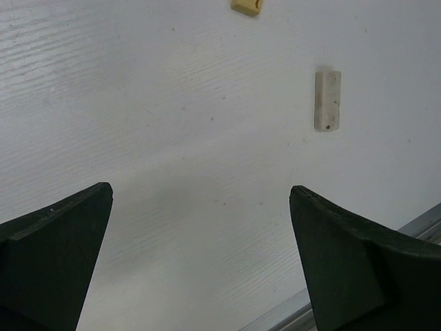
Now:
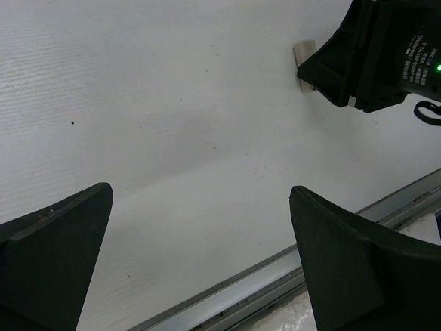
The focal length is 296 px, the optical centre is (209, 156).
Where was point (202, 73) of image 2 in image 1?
[206, 125]
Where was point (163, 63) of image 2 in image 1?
[160, 121]
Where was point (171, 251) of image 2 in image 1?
[183, 314]
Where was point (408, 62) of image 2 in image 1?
moved
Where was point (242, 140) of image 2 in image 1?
[254, 191]
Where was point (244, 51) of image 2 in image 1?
[254, 87]
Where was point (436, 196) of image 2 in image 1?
out of view
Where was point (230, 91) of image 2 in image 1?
[239, 138]
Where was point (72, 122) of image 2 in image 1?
hidden
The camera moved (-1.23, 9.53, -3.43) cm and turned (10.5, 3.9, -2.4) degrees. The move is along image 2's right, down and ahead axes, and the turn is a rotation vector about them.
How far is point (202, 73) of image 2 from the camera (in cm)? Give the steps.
Same point in image 1: (206, 125)
Lens distortion: small
With the camera's turn undone = (206, 125) rotated by (-10.5, -3.9, 2.4) degrees = (186, 179)
Parallax in y = 179 - 73 = 106 px
Pixels from centre = 179 - 156 = 23 px
Depth = (focal length · move down - pixels from centre · move ahead) / parallax = (296 · 9.53 - 23 · (-3.43)) / 106 = (2820.88 - (-78.89)) / 106 = 2899.77 / 106 = 27.4 cm
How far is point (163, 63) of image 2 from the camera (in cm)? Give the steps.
Same point in image 1: (160, 121)
Lens distortion: small
With the camera's turn undone = (160, 121) rotated by (-10.5, -3.9, 2.4) degrees = (140, 173)
Parallax in y = 173 - 63 = 110 px
Pixels from centre = 173 - 156 = 17 px
Depth = (focal length · move down - pixels from centre · move ahead) / parallax = (296 · 9.53 - 17 · (-3.43)) / 110 = (2820.88 - (-58.31)) / 110 = 2879.19 / 110 = 26.2 cm
